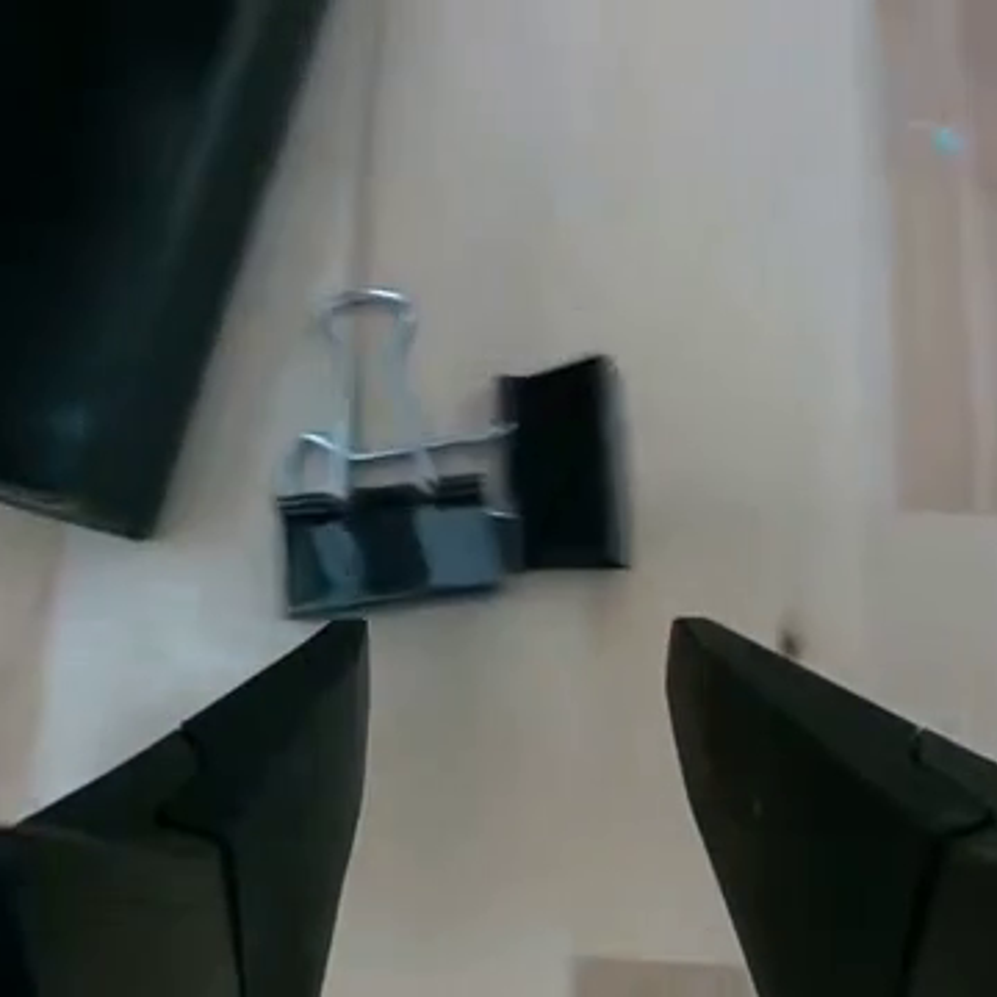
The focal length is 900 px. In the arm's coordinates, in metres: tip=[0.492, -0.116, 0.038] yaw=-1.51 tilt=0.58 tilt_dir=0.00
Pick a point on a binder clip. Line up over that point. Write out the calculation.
Binder clip: at (411, 541)
Spot straight below the gripper: (500, 677)
Error right in the image ≈ -0.014 m
Error up in the image ≈ 0.021 m
Image right, in the arm's axes = (cos(yaw), sin(yaw)) = (cos(-1.51), sin(-1.51)) = (0.061, -0.998)
Image up, in the arm's axes = (-sin(yaw), cos(yaw)) = (0.998, 0.061)
Move = error right * image right + error up * image up = -0.014 * (0.061, -0.998) + 0.021 * (0.998, 0.061) = (0.020, 0.015) m
Target = tip + move = (0.492, -0.116) + (0.020, 0.015) = (0.512, -0.101) m
Length of the move = sqrt(0.020^2 + 0.015^2) = 0.025 m
Lined up already (within 0.02 m)? 0.025 >= 0.02, so no
